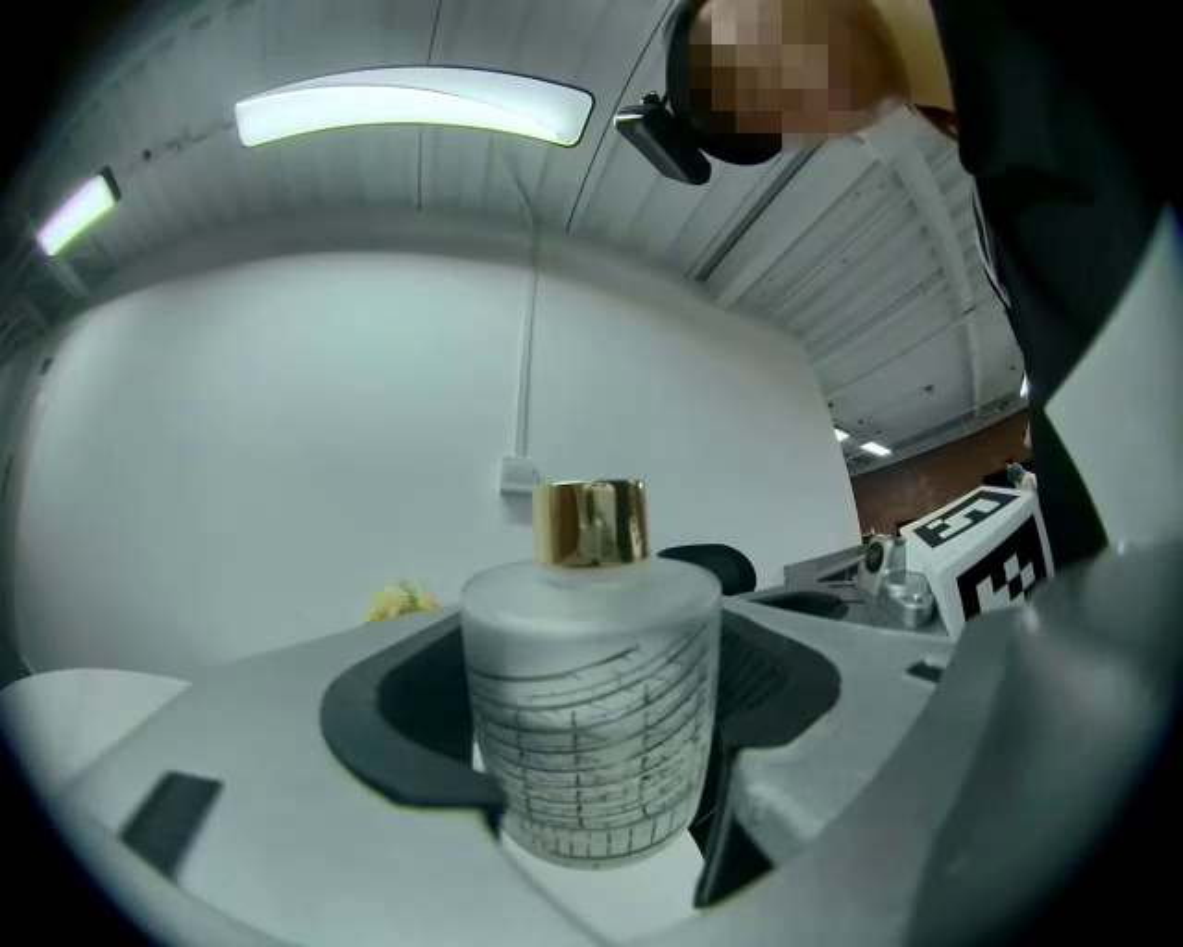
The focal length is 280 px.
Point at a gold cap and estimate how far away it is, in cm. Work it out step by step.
Position in the image: (588, 524)
Endpoints: (591, 481), (591, 566)
Span in the image = 566 − 481 = 85 px
True span ≈ 2.2 cm
Depth = focal length × true span / span in the image = 280 × 2.2 / 85 = 7.2 cm
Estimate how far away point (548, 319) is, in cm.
82.2
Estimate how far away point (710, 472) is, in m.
0.90
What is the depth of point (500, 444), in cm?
66.7
